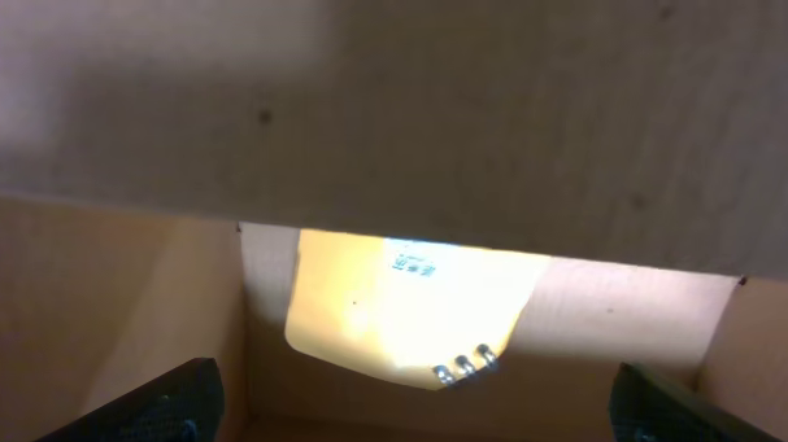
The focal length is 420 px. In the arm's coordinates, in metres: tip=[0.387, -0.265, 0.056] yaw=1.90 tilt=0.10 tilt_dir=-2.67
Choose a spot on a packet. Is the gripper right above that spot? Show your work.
Packet: pixel (406, 311)
Where the gripper would land: (411, 286)
Error right in the image ≈ -0.001 m
Error up in the image ≈ -0.010 m
Image right, in the arm's axes = (cos(yaw), sin(yaw)) = (cos(1.90), sin(1.90)) = (-0.323, 0.946)
Image up, in the arm's axes = (-sin(yaw), cos(yaw)) = (-0.946, -0.323)
Move = error right × image right + error up × image up = -0.001 × (-0.323, 0.946) + (-0.010) × (-0.946, -0.323) = (0.010, 0.002) m
Target = tip + move = (0.387, -0.265) + (0.010, 0.002) = (0.397, -0.263) m
Length of the move = √(0.010² + 0.002²) = 0.010 m
Lined up (within 0.02 m)? 0.010 < 0.02, so yes
